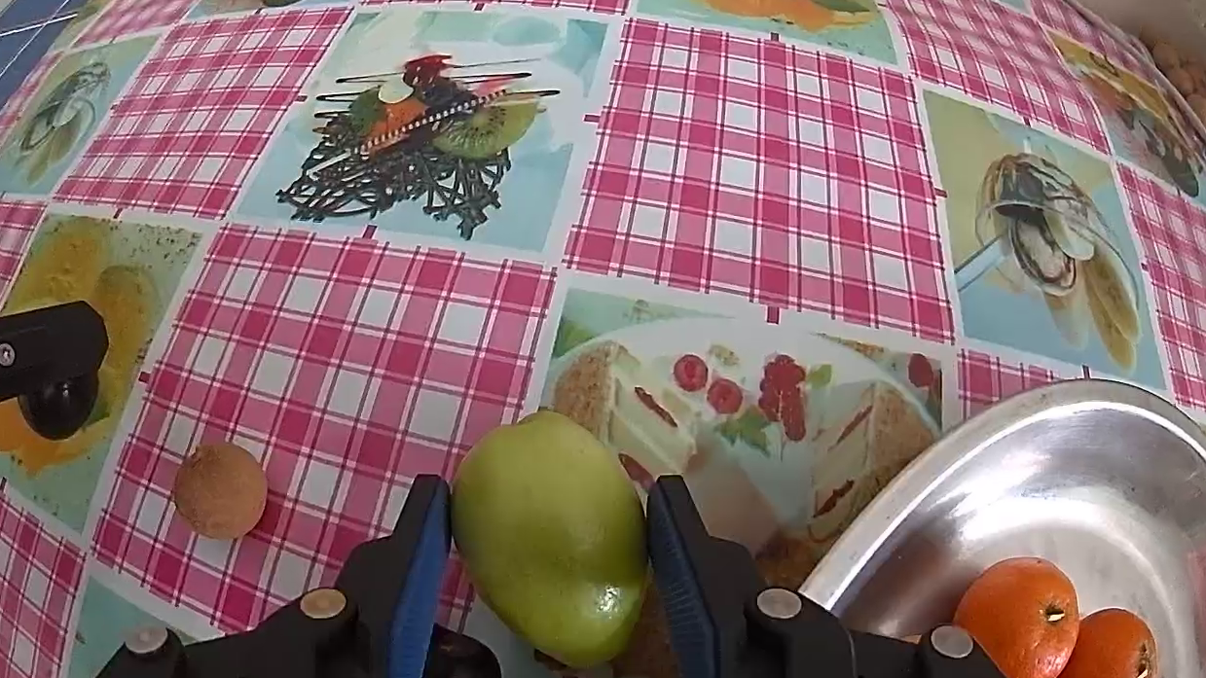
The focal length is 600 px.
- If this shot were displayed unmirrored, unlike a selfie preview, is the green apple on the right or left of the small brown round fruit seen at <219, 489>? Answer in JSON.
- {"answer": "right"}
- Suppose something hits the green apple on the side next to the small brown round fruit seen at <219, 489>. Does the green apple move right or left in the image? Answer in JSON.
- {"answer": "right"}
